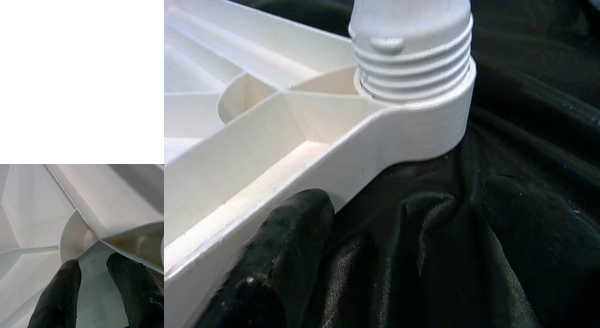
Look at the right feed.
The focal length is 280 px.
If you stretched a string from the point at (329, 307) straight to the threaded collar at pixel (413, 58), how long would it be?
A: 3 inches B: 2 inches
A: 3 inches
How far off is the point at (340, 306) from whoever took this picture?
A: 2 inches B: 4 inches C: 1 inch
B: 4 inches
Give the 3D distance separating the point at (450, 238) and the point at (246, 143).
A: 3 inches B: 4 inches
B: 4 inches
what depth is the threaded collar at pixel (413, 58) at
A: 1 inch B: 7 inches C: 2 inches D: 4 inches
D: 4 inches
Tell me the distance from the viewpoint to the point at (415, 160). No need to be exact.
5 inches
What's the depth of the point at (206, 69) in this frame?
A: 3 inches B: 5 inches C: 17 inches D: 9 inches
D: 9 inches
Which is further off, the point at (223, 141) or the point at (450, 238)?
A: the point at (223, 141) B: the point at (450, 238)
A: the point at (223, 141)
